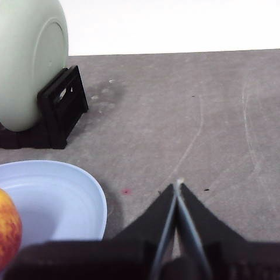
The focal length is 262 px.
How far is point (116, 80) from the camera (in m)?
0.556
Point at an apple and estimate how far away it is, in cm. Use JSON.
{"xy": [0, 224], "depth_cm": 19.2}
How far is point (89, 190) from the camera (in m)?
0.271
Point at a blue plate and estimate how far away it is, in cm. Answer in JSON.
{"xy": [56, 192], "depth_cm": 28.7}
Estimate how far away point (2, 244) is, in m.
0.192
